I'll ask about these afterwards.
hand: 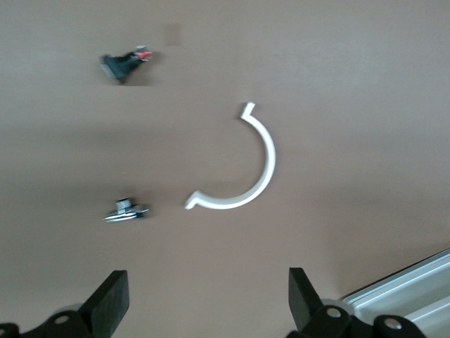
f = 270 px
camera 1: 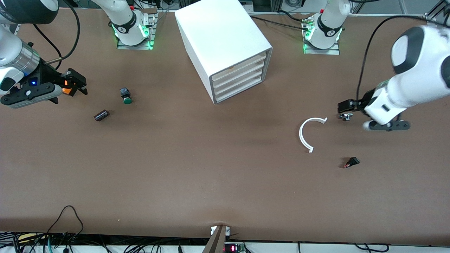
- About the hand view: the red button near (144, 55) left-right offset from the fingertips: left by 0.105 m
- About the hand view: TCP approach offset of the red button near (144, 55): 0.233 m
